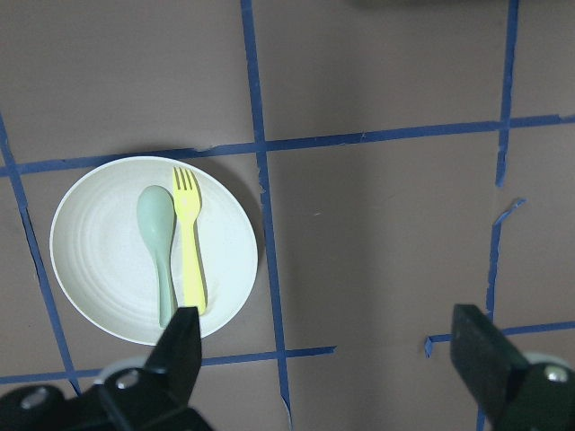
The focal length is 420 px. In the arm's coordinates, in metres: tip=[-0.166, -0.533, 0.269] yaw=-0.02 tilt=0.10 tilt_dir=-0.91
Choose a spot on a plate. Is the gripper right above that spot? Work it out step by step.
Plate: at (104, 269)
Spot straight below the gripper: (295, 176)
Gap right in the picture ≈ -0.201 m
Gap up in the picture ≈ -0.093 m
Picture right, in the arm's axes = (cos(yaw), sin(yaw)) = (cos(-0.02), sin(-0.02)) = (1.000, -0.020)
Picture up, in the arm's axes = (-sin(yaw), cos(yaw)) = (0.020, 1.000)
Move = gap right × picture right + gap up × picture up = -0.201 × (1.000, -0.020) + (-0.093) × (0.020, 1.000) = (-0.203, -0.089) m
New position = tip + move = (-0.166, -0.533) + (-0.203, -0.089) = (-0.369, -0.622) m
Length of the move = √((-0.203)² + (-0.089)²) = 0.222 m
Lined up (within 0.02 m)? 0.222 ≥ 0.02, so no
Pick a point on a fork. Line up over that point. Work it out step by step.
Fork: at (186, 192)
Spot straight below the gripper: (295, 176)
Gap right in the picture ≈ -0.107 m
Gap up in the picture ≈ -0.010 m
Picture right, in the arm's axes = (cos(yaw), sin(yaw)) = (cos(-0.02), sin(-0.02)) = (1.000, -0.020)
Picture up, in the arm's axes = (-sin(yaw), cos(yaw)) = (0.020, 1.000)
Move = gap right × picture right + gap up × picture up = -0.107 × (1.000, -0.020) + (-0.010) × (0.020, 1.000) = (-0.107, -0.008) m
New position = tip + move = (-0.166, -0.533) + (-0.107, -0.008) = (-0.273, -0.541) m
Length of the move = √((-0.107)² + (-0.008)²) = 0.107 m
Already lined up (within 0.02 m)? 0.107 ≥ 0.02, so no
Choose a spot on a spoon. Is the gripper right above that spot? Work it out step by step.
Spoon: at (154, 211)
Spot straight below the gripper: (295, 176)
Gap right in the picture ≈ -0.137 m
Gap up in the picture ≈ -0.027 m
Picture right, in the arm's axes = (cos(yaw), sin(yaw)) = (cos(-0.02), sin(-0.02)) = (1.000, -0.020)
Picture up, in the arm's axes = (-sin(yaw), cos(yaw)) = (0.020, 1.000)
Move = gap right × picture right + gap up × picture up = -0.137 × (1.000, -0.020) + (-0.027) × (0.020, 1.000) = (-0.138, -0.024) m
New position = tip + move = (-0.166, -0.533) + (-0.138, -0.024) = (-0.304, -0.557) m
Length of the move = √((-0.138)² + (-0.024)²) = 0.140 m
Lined up (within 0.02 m)? 0.140 ≥ 0.02, so no
